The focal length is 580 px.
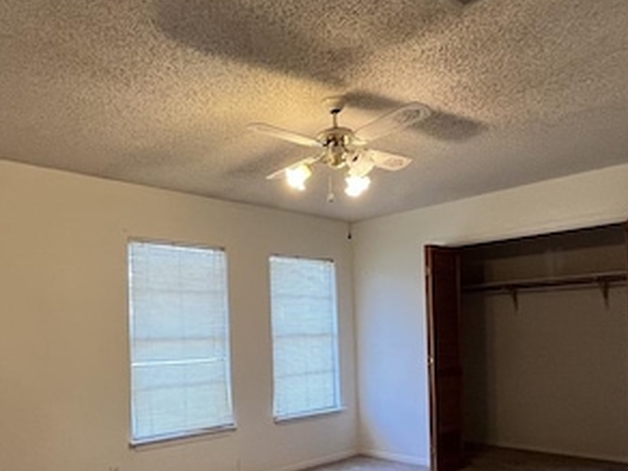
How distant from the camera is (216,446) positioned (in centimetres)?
461

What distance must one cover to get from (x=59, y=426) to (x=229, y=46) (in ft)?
9.04

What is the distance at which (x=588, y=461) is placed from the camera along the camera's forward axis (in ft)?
19.2

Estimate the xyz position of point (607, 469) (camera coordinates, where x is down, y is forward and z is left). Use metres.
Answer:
(2.21, 5.48, -2.69)

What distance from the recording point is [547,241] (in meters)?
6.68

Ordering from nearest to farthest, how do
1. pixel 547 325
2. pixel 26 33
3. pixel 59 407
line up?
pixel 26 33 < pixel 59 407 < pixel 547 325

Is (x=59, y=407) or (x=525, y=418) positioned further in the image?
(x=525, y=418)

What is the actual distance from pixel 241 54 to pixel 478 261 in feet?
17.0

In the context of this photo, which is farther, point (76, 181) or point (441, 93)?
point (76, 181)

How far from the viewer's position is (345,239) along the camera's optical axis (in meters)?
6.33

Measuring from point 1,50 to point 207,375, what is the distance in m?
3.03

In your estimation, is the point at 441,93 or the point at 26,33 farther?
the point at 441,93

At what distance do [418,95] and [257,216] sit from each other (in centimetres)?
251

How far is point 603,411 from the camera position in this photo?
607 centimetres

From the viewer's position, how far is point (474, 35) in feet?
8.58

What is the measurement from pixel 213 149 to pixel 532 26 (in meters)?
1.95

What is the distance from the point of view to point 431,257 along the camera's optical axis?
541 cm

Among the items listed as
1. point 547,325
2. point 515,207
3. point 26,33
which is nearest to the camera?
point 26,33

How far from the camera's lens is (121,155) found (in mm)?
3809

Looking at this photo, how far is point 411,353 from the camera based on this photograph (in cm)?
578

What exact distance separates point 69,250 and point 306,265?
254 centimetres

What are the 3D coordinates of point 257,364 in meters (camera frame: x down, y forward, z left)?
(1.19, 5.08, 0.53)

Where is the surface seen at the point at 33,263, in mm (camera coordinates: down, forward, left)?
(198, 3745, 1927)
